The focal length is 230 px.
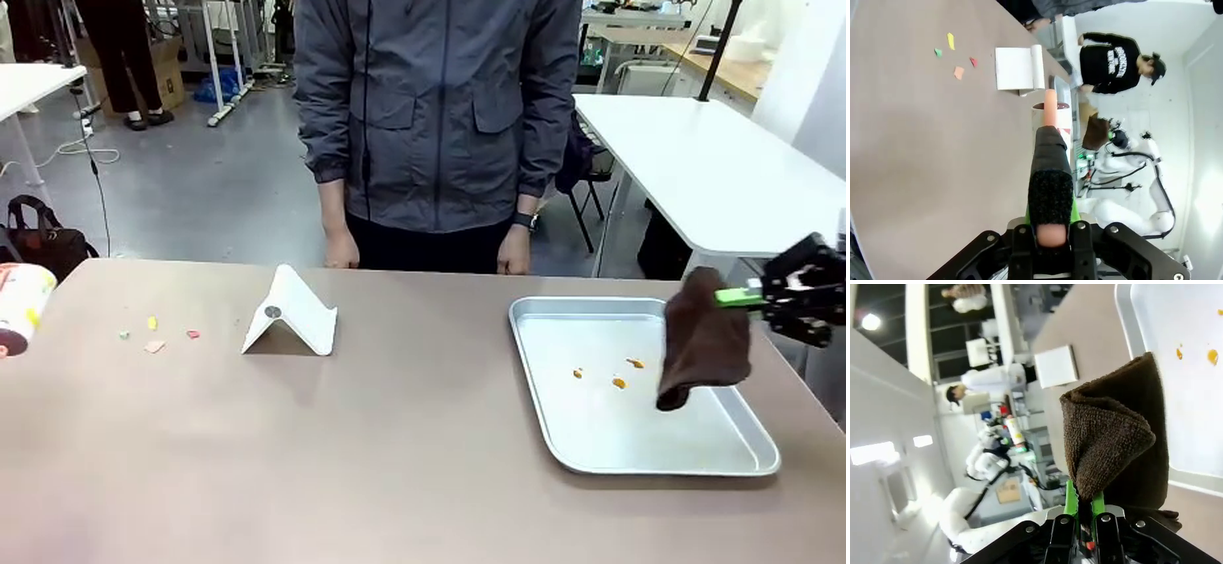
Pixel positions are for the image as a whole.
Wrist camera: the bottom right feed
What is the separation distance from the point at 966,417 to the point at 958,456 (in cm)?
104.0

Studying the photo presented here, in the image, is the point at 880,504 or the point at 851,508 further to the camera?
the point at 880,504

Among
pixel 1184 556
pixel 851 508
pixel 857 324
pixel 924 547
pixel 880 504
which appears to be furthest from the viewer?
pixel 857 324

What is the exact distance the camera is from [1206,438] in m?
0.254

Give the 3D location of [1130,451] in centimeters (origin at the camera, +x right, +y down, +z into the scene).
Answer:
(4.8, 1.4, 11.0)

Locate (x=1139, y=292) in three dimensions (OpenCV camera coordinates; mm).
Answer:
(171, -219, 316)

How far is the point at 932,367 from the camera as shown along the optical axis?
5626 millimetres

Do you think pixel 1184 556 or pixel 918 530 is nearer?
pixel 1184 556

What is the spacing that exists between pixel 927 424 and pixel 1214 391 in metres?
5.327

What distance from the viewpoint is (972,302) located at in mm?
4625

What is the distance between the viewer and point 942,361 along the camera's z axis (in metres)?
5.726

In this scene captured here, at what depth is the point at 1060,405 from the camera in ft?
2.785

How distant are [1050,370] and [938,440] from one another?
209.22 inches

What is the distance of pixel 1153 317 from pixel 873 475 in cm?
276.3

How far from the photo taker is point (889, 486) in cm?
238.2

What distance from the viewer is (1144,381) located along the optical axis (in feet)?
0.395

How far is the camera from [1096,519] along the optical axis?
9.7 cm
